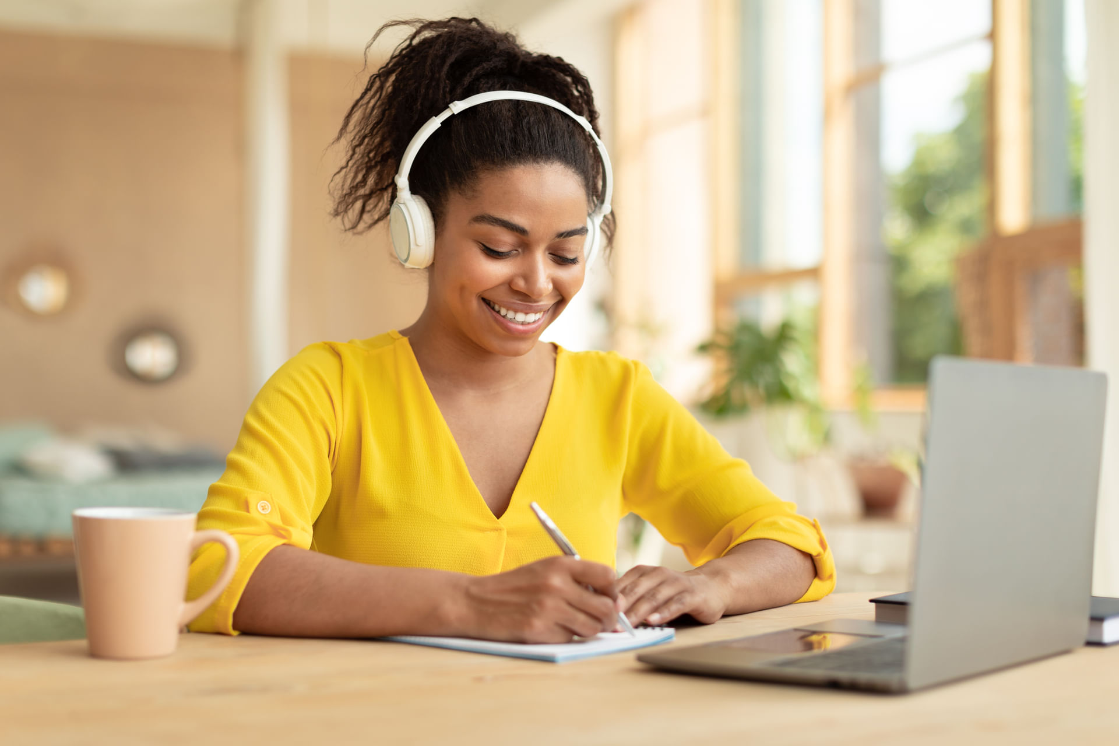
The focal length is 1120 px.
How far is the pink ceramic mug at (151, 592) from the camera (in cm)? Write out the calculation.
Opposite edges: (75, 558), (239, 558)
True span: about 12.6 cm
Apparent span = 239 - 75 = 164 px
Distance from the camera = focal length * true span / apparent span = 1120 * 12.6 / 164 = 86.0 cm
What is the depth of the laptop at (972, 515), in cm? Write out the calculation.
Opposite edges: (639, 656), (1056, 653)
True span: about 28.9 cm
Apparent span = sqrt((1056 - 639)^2 + (656 - 653)^2) = 417 px
Distance from the camera = focal length * true span / apparent span = 1120 * 28.9 / 417 = 77.6 cm
